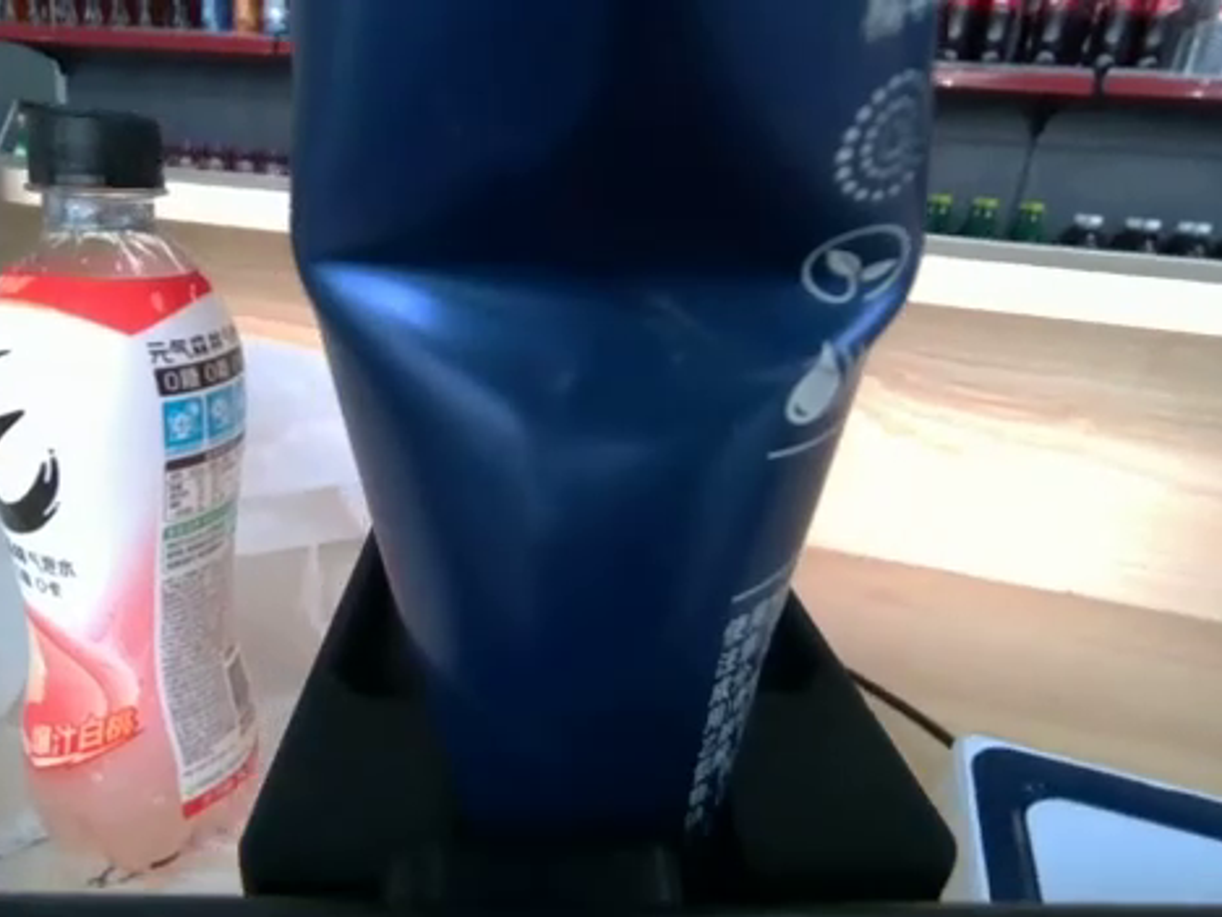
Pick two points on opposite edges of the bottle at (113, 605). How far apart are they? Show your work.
Physical size ≈ 20.2 cm
Edge pixels: (97, 146), (123, 869)
Size in the image = √((123 − 97)² + (869 − 146)²) = 723 px
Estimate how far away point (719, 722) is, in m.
0.064
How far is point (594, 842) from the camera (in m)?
0.067
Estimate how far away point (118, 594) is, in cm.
22.2
